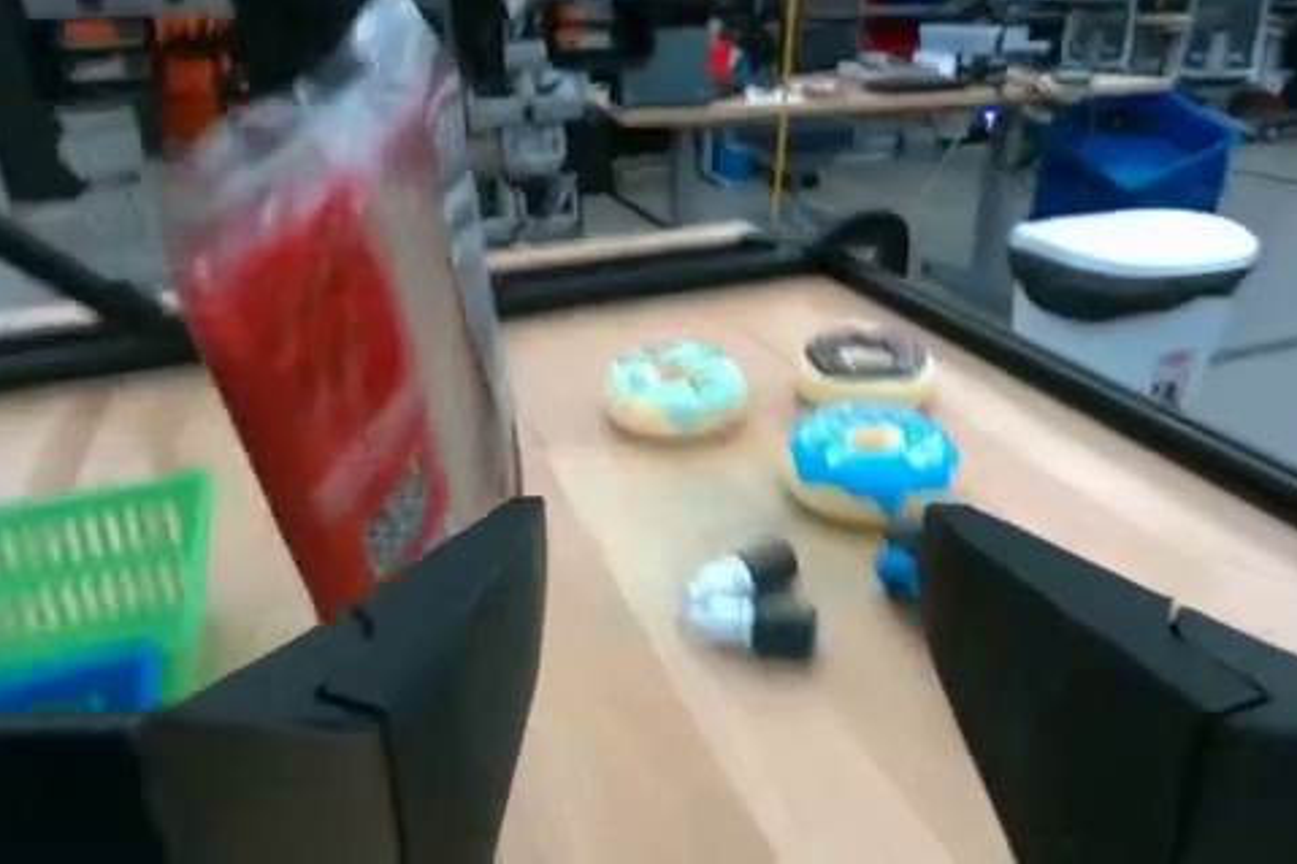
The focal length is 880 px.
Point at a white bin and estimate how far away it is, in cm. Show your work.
Position in the image: (1130, 277)
Edges: (1017, 230), (1224, 324)
Size in pixels = √((1224 − 1017)² + (324 − 230)²) = 227 px
Actual size ≈ 41.9 cm
Distance = focal length × actual size ÷ size in pixels = 880 × 41.9 ÷ 227 = 162.4 cm
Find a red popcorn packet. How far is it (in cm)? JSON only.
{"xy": [328, 266], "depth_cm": 14.0}
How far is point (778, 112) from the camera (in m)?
2.242
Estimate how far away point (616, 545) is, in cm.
39.9
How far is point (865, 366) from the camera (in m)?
0.504
